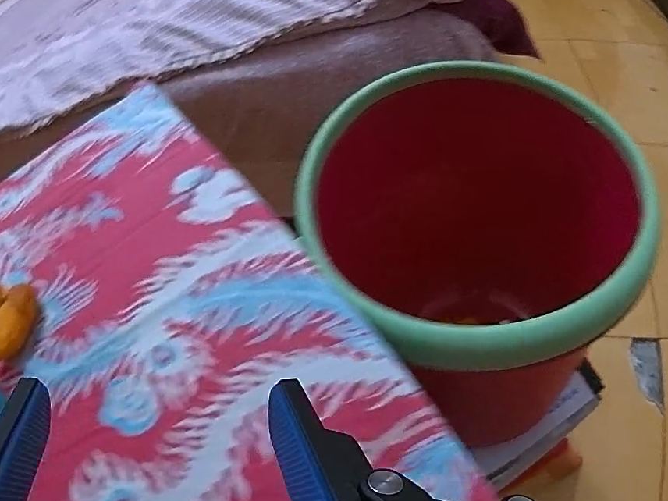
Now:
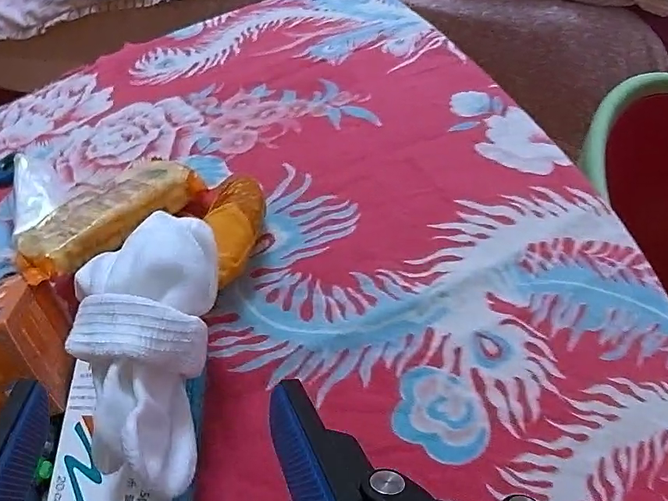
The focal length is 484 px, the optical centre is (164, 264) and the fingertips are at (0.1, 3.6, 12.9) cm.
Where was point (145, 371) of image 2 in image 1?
out of view
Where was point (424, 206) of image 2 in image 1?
[136, 271]
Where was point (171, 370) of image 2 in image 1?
out of view
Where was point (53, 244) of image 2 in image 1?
out of view
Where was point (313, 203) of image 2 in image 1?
[72, 288]
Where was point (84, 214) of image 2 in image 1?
out of view
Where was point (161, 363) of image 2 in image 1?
out of view
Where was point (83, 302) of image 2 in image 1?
out of view
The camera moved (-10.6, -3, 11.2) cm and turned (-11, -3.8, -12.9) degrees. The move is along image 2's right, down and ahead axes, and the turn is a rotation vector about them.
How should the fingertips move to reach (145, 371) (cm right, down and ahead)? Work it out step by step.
In image 1: out of view, so can't triangulate
Estimated depth ≈ 13.4 cm
Right of the camera = (x - centre x) × depth / focal length = (145 - 164) × 13.4 / 484 = -0.5 cm
Down from the camera = (y - centre y) × depth / focal length = (371 - 264) × 13.4 / 484 = 3.0 cm
Offset = (right, down, depth) - fingertips = (-0.5, 3.0, 13.4) - (0.1, 3.6, 12.9) = (-0.6, -0.6, 0.5) cm
Would the fingertips close on that exact spot? maybe
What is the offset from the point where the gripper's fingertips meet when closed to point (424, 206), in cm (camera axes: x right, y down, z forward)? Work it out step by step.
In image 1: (136, 271)
Lens distortion: too large to triangulate
Estimated depth ≈ 18.8 cm
Right of the camera ≈ 11.4 cm
Down from the camera ≈ -2.5 cm
Offset = (right, down, depth) - fingertips = (11.4, -2.5, 18.8) - (0.1, 3.6, 12.9) = (11.3, -6.1, 5.9) cm
Would the fingertips close on that exact spot? no
